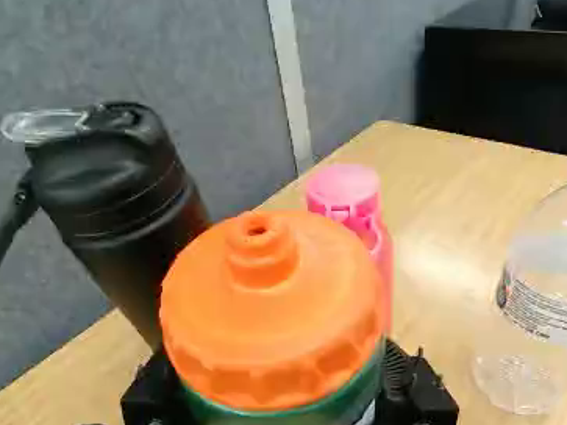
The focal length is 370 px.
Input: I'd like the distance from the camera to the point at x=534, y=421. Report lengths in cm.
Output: 25.7
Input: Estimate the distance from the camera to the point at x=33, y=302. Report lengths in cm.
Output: 39.3
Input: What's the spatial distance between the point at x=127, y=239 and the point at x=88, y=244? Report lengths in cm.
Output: 1.9
